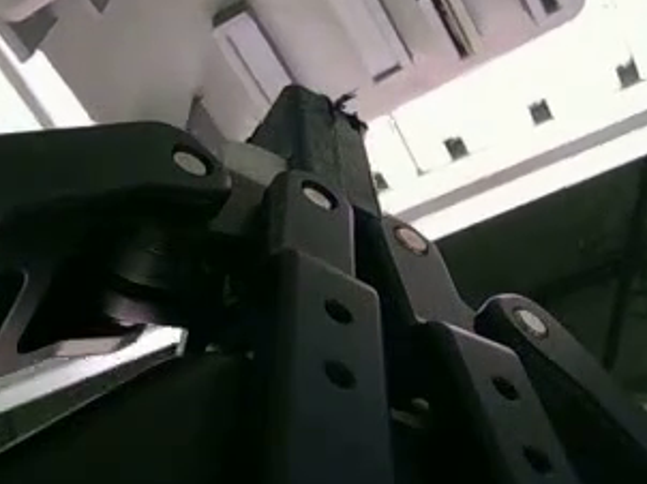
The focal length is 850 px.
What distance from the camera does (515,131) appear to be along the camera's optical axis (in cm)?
39.1

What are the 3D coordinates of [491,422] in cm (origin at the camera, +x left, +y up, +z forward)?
(-1.7, -1.8, 8.9)

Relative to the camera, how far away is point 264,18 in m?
0.344

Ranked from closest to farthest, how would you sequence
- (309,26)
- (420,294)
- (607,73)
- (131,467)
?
(131,467) < (420,294) < (309,26) < (607,73)

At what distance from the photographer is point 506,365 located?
10.2 cm

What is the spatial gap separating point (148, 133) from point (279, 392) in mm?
47

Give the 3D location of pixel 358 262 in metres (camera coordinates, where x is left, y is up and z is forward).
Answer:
(-0.005, -0.003, 0.125)

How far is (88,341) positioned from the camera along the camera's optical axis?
0.347 ft

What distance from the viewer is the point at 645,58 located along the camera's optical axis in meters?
0.372

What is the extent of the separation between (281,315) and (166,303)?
0.026m

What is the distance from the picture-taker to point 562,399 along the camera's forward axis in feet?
0.367

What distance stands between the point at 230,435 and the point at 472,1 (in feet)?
0.971

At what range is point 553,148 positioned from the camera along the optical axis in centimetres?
39.6

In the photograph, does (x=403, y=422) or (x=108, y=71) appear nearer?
(x=403, y=422)

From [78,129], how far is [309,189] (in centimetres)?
3.5

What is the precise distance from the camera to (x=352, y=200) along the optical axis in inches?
5.26

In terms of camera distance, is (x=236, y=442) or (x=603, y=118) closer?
(x=236, y=442)

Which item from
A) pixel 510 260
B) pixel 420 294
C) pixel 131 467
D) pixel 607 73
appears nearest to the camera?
pixel 131 467

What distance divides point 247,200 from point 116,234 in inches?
0.91

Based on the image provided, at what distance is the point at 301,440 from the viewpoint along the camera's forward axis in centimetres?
7.4

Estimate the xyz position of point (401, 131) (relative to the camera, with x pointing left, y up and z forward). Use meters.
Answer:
(-0.035, 0.051, 0.390)

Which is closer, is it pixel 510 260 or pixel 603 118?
pixel 603 118

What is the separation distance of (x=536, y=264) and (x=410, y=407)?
137.3 cm
